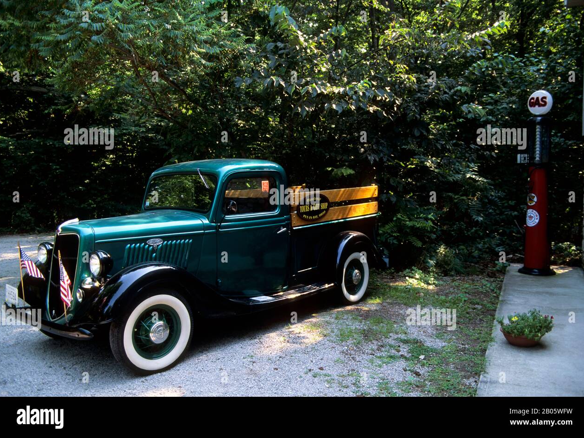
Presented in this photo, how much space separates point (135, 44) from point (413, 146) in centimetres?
452

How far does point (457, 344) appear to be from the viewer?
14.4 ft

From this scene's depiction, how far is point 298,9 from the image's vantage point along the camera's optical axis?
35.4 feet

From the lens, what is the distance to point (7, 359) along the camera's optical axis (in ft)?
13.1

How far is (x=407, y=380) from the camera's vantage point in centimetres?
359

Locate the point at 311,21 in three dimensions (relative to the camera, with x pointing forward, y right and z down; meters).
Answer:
(10.94, 0.49, -4.86)

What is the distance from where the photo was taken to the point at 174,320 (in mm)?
3934

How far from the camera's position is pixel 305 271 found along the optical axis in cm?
522

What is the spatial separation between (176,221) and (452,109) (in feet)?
16.7

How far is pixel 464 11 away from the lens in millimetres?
12036

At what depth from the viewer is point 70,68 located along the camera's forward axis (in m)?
7.05

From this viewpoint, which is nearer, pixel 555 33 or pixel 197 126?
pixel 197 126

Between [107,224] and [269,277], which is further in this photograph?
[269,277]

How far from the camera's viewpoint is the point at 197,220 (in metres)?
4.30

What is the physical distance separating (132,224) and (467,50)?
586 cm

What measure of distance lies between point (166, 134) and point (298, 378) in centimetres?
779

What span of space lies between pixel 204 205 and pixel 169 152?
3775 mm

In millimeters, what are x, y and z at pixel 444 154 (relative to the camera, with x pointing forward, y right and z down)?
(7723, 2648, -1115)

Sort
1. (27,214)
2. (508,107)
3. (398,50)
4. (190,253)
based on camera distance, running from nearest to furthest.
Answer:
(190,253) < (398,50) < (508,107) < (27,214)

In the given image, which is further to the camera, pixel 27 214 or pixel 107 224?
pixel 27 214

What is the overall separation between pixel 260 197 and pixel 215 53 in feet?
11.4

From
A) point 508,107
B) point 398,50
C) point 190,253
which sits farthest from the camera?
point 508,107

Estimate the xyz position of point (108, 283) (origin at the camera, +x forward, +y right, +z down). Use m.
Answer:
(3.58, -1.47, 0.51)
